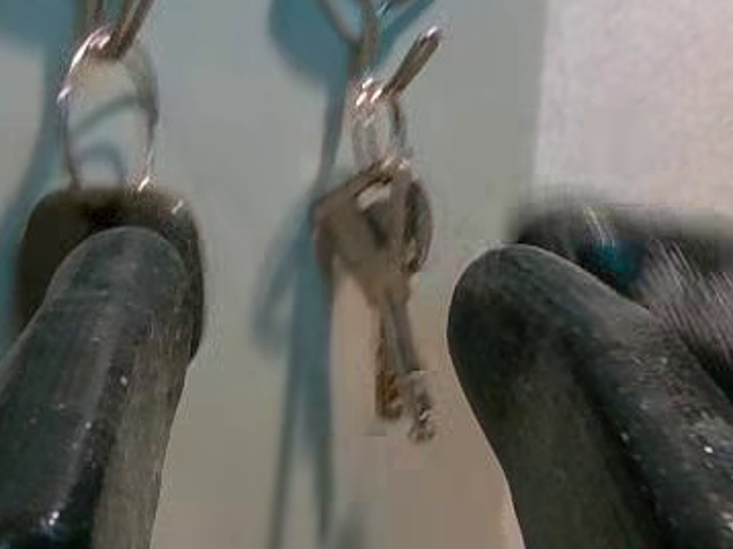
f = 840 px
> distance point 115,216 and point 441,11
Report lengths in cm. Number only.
10.2
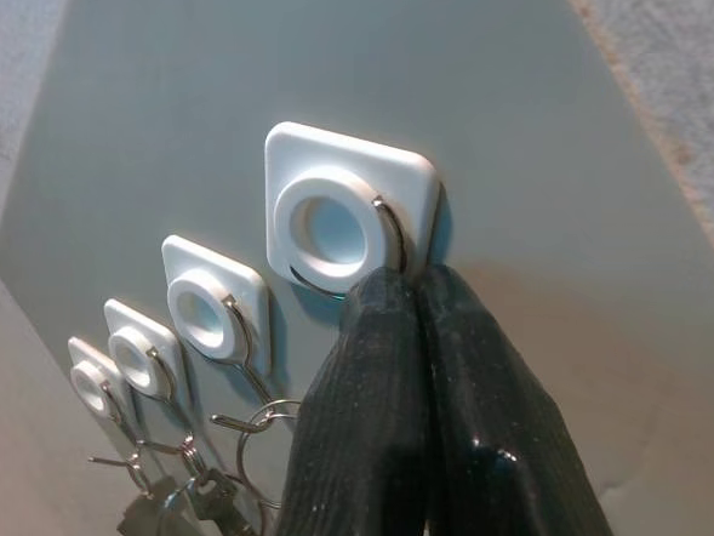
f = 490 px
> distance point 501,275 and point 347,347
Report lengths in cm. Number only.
4.2
